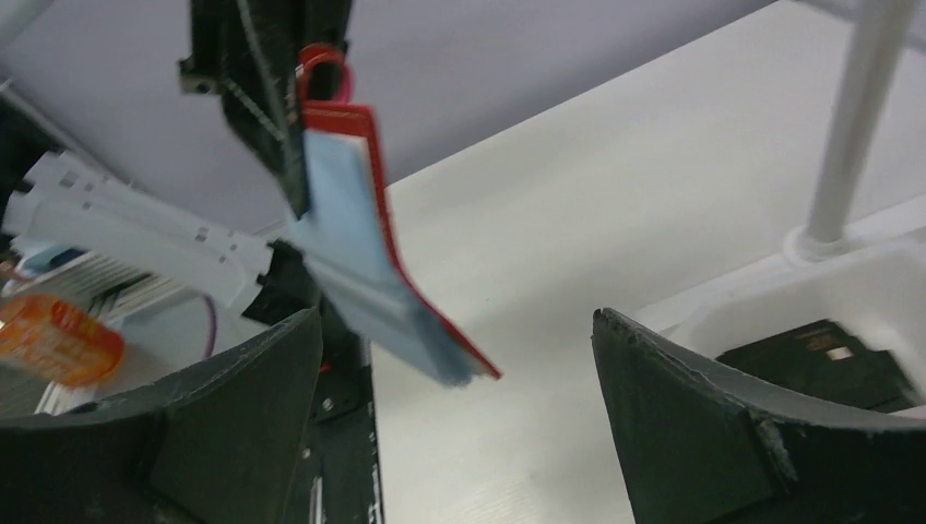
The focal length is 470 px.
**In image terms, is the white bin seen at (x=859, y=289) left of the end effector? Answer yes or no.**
No

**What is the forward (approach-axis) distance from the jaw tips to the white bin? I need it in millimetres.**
Roughly 125 mm

